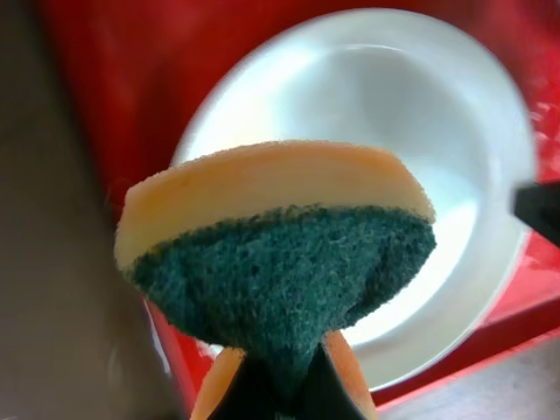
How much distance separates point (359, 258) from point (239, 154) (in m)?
0.03

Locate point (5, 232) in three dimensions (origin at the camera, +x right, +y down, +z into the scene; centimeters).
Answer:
(-11.1, 0.9, 15.5)

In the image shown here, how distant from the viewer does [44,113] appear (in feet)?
0.48

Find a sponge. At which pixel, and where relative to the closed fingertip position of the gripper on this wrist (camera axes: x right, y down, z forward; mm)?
(278, 252), offset (-2, -27, -31)

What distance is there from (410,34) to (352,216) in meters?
0.15

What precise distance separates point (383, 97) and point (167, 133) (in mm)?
101

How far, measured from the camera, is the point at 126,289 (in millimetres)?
173

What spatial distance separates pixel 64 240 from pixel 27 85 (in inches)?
2.45

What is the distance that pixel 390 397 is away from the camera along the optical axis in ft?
0.76

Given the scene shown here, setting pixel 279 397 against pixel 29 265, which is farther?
pixel 29 265

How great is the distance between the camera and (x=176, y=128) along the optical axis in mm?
160

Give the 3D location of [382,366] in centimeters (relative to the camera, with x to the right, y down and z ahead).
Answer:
(6.0, 9.2, 21.8)

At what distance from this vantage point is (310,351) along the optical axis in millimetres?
73

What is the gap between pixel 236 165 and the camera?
6.9 centimetres

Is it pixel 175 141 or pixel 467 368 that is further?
pixel 467 368

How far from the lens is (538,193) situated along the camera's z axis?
18.8 centimetres

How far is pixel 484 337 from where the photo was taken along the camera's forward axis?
24.1cm

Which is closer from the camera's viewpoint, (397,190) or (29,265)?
(397,190)
